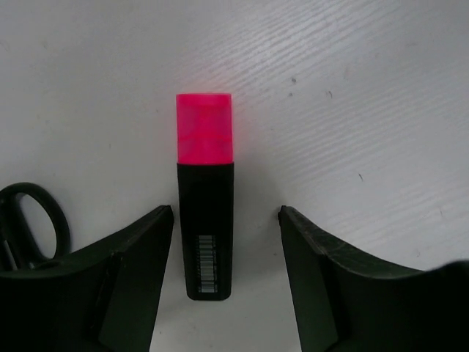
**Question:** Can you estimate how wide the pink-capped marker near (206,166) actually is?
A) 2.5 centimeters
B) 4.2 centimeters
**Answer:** A)

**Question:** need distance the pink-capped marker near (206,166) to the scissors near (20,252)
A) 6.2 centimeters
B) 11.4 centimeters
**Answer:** B)

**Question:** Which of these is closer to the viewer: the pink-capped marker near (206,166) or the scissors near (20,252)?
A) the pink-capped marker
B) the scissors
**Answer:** A)

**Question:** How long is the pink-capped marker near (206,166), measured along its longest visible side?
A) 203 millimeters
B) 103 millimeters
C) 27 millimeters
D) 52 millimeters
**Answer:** B)

